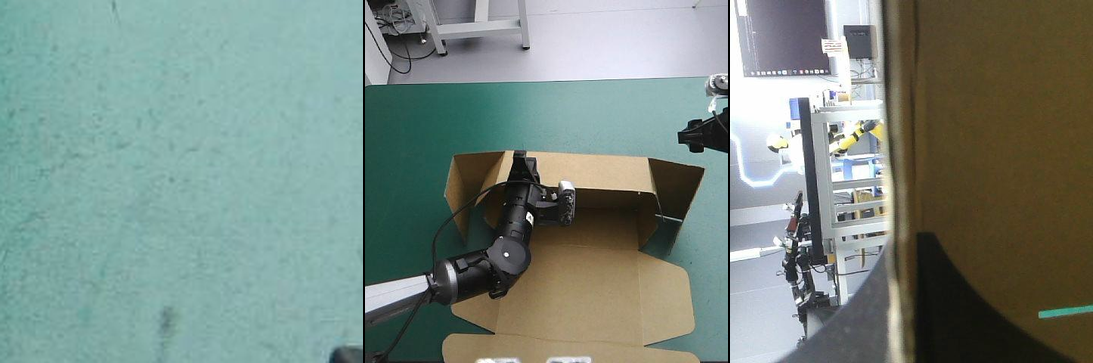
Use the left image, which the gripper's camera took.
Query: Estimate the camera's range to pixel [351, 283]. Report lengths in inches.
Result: Approx. 14.1 in
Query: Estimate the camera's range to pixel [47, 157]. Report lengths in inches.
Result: Approx. 14.5 in
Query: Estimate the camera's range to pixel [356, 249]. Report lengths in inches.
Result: Approx. 14.3 in
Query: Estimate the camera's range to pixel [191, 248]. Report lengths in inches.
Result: Approx. 14.1 in
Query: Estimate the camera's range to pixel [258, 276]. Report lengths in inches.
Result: Approx. 14.0 in
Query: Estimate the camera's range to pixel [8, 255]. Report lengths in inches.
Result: Approx. 13.9 in
